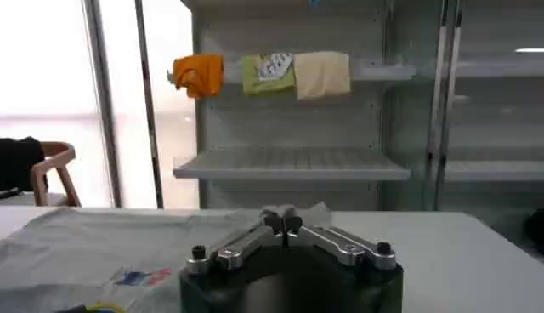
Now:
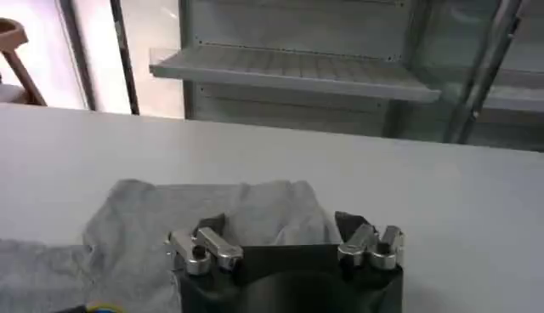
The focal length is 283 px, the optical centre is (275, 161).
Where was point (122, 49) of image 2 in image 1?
[154, 158]
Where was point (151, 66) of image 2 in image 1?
[174, 170]
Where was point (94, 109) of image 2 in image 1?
[121, 206]
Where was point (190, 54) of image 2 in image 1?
[204, 158]
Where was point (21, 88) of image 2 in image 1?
[65, 195]
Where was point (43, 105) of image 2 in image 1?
[80, 208]
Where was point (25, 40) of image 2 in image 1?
[74, 157]
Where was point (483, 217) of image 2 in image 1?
[396, 254]
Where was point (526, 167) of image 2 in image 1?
[442, 221]
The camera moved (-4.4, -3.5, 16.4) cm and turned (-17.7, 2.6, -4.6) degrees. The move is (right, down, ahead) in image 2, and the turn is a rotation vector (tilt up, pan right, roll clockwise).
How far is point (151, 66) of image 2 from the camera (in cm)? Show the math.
In image 1: (174, 170)
Lens distortion: small
With the camera's turn undone = (174, 170) rotated by (17.7, -2.6, 4.6) degrees = (158, 71)
Shift in x = 158 - 151 = 7 px, too small to triangulate
Estimated depth ≈ 88.2 cm
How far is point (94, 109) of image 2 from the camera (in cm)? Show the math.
In image 1: (121, 206)
Lens distortion: small
With the camera's turn undone = (121, 206) rotated by (17.7, -2.6, 4.6) degrees = (103, 104)
Shift in x = 103 - 94 = 9 px, too small to triangulate
Estimated depth ≈ 165.9 cm
